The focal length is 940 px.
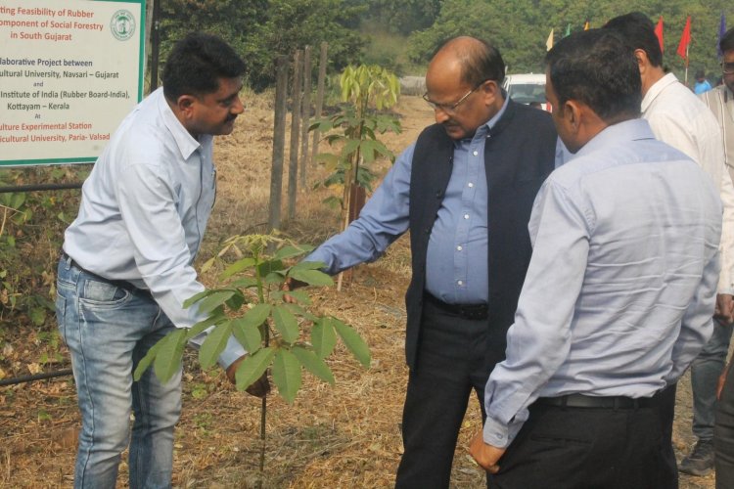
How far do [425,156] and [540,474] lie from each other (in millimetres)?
1249

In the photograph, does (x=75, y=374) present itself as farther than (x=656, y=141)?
Yes

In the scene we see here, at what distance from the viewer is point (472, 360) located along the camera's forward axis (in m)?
3.18

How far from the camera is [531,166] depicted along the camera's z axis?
124 inches

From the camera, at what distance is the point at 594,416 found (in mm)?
2387

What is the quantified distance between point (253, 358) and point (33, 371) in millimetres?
2708

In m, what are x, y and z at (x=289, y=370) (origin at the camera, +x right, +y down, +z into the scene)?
(-0.23, 0.37, 2.76)

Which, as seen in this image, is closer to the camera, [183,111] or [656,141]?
[656,141]

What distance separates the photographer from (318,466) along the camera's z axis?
13.9 ft

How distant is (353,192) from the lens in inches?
271

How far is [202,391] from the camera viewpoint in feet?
16.6

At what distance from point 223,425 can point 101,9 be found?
209 cm

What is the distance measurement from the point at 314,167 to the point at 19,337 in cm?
591

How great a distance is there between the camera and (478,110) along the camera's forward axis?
10.3 ft

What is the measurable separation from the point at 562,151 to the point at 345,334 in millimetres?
982

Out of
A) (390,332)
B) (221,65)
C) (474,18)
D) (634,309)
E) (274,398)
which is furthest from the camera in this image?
(474,18)

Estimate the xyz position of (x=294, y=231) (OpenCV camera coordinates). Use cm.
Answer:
(-62, -11, 804)

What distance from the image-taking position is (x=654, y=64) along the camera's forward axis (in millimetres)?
3684

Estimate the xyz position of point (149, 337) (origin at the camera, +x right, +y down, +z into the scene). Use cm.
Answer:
(-78, 33, 337)

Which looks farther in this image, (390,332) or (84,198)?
(390,332)

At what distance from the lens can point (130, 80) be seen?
446cm

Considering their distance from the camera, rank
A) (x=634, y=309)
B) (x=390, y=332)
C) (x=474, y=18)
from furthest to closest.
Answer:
1. (x=474, y=18)
2. (x=390, y=332)
3. (x=634, y=309)

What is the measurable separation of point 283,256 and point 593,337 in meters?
1.07
